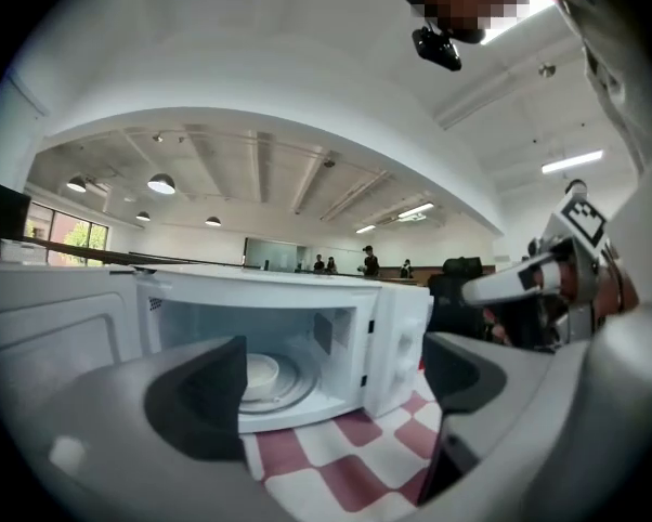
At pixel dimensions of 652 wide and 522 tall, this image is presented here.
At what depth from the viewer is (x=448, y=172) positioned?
5.765ft

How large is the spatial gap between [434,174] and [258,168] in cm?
369.6

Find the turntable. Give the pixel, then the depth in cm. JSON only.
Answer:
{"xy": [301, 382], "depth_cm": 28.0}

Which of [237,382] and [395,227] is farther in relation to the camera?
[395,227]

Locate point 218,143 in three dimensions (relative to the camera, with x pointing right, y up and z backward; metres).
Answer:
(-2.285, 2.445, -2.634)

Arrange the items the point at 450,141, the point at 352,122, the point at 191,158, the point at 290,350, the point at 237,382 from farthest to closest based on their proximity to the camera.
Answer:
1. the point at 191,158
2. the point at 450,141
3. the point at 352,122
4. the point at 290,350
5. the point at 237,382

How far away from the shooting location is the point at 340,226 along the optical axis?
19.480ft

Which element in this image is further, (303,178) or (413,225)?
(413,225)

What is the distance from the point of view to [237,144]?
108.44 inches

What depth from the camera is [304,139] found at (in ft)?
3.966

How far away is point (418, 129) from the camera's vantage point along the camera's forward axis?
5.223ft

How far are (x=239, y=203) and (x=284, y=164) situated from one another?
2.364 meters

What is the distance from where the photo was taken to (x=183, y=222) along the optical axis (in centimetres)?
423.3

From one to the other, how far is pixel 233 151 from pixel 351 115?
3.019 m

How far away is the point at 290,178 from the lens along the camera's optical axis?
403.2cm

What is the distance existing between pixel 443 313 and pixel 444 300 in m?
0.106

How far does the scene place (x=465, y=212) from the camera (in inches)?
84.15

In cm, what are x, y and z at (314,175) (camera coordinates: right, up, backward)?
(-29.6, 213.5, -381.5)
